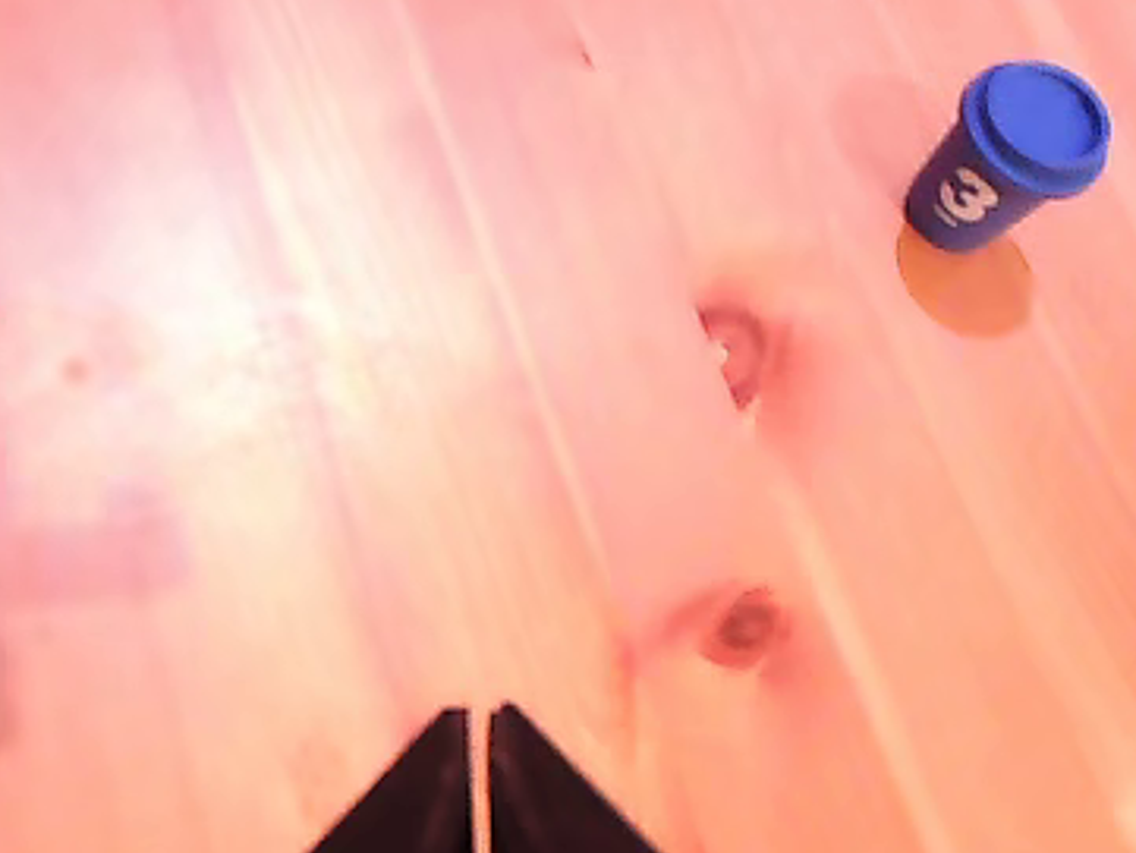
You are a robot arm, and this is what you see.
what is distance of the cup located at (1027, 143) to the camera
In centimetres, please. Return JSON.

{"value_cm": 32.5}

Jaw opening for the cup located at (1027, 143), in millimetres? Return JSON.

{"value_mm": 30}

